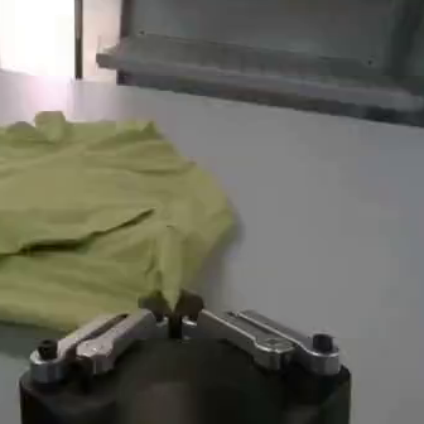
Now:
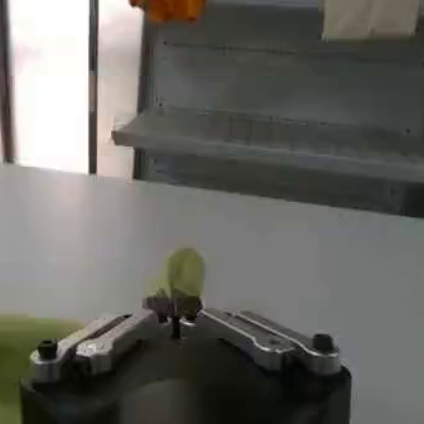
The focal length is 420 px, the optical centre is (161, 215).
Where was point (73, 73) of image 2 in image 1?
[56, 0]
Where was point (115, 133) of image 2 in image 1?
[99, 56]
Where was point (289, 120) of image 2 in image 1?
[262, 50]
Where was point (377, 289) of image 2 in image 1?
[296, 151]
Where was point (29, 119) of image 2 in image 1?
[12, 46]
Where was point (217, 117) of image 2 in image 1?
[195, 45]
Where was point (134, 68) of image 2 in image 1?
out of view
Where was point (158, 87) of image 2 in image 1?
[139, 15]
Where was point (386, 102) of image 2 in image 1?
[351, 34]
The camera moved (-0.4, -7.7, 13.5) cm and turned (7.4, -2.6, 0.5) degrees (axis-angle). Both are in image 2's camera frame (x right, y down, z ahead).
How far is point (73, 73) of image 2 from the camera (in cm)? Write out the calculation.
In image 1: (56, 0)
Lens distortion: small
With the camera's turn undone = (56, 0) rotated by (-7.4, 2.6, -0.5) degrees = (80, 67)
Parallax in x = 80 - 73 = 7 px, too small to triangulate
Estimated depth ≈ 170.6 cm
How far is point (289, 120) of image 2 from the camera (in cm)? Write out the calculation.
In image 1: (262, 50)
Lens distortion: small
With the camera's turn undone = (262, 50) rotated by (-7.4, 2.6, -0.5) degrees = (277, 107)
Parallax in y = 107 - 120 = -13 px
Pixels from centre = 107 - 215 = -108 px
Depth = (focal length × move down - pixels from centre × move ahead) / parallax = (420 × (-7.7) - (-108) × 13.5) / (-13) = (-3234 - (-1458)) / (-13) = -1776 / (-13) = 136.6 cm
